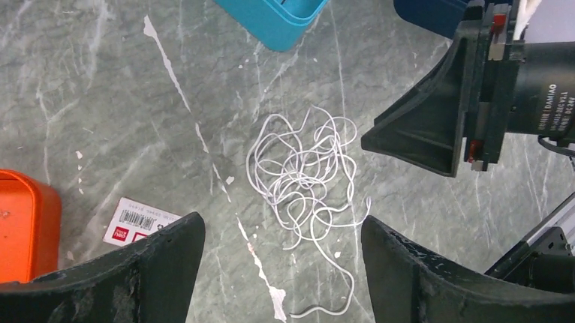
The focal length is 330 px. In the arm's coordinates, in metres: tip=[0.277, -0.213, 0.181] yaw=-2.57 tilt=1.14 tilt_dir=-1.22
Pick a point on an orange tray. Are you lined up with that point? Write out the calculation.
Orange tray: at (18, 201)
Where the gripper would land if lowered vertically: (210, 232)
Gap right in the image: about -0.148 m
Gap up in the image: about 0.019 m
Image right, in the arm's axes = (cos(yaw), sin(yaw)) = (cos(-2.57), sin(-2.57)) = (-0.841, -0.541)
Image up, in the arm's axes = (-sin(yaw), cos(yaw)) = (0.541, -0.841)
Move = gap right * image right + gap up * image up = -0.148 * (-0.841, -0.541) + 0.019 * (0.541, -0.841) = (0.135, 0.064) m
Goal = tip + move = (0.277, -0.213) + (0.135, 0.064) = (0.412, -0.149) m
Length of the move = sqrt(0.135^2 + 0.064^2) = 0.149 m
Lined up (within 0.02 m)? 0.149 >= 0.02, so no
